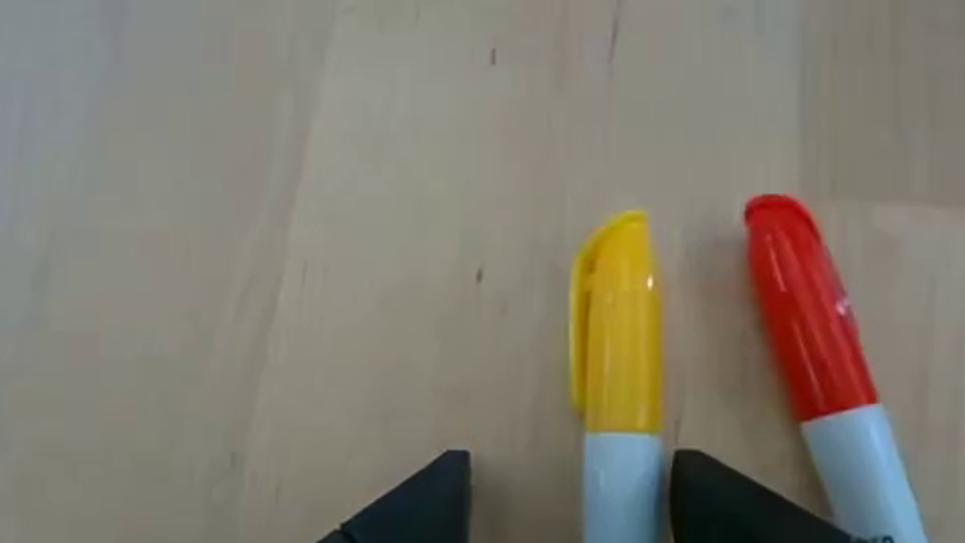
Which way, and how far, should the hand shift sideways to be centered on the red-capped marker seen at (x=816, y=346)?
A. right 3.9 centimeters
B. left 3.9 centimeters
A.
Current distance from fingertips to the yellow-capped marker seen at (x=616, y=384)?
2.0 centimeters.
